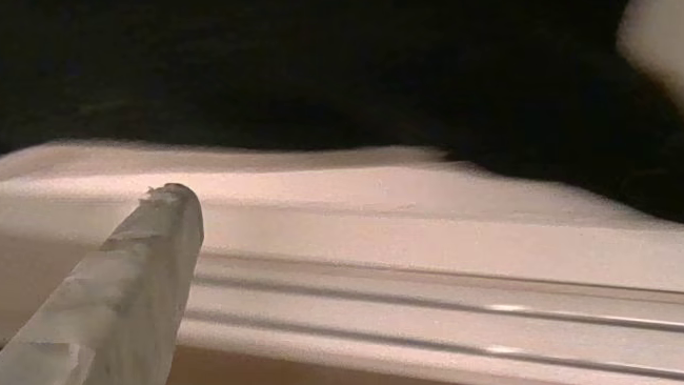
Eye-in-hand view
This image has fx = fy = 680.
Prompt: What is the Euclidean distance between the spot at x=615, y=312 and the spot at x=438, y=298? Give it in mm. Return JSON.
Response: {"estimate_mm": 168}

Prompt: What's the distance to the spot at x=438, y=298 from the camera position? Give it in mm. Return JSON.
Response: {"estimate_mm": 662}

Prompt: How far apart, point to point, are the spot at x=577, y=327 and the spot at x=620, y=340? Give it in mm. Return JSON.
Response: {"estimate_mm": 39}

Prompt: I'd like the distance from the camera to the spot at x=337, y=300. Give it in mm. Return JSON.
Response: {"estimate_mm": 715}

